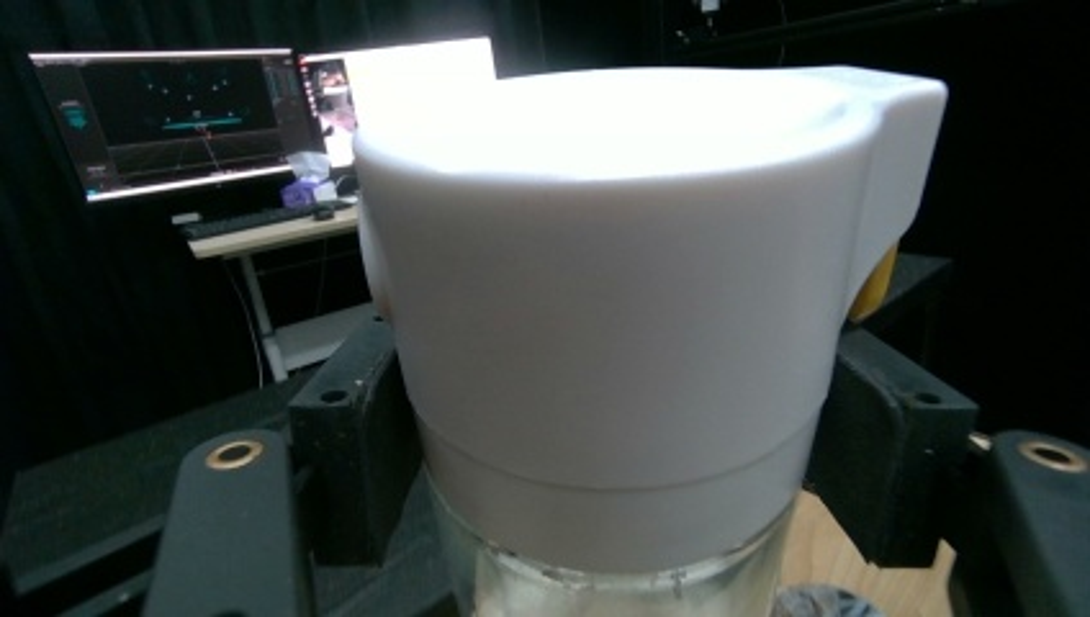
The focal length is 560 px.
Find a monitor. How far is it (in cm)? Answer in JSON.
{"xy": [178, 122], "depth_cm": 148.6}
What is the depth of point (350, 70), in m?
1.70
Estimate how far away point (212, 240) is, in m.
1.35
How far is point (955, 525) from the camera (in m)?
0.06
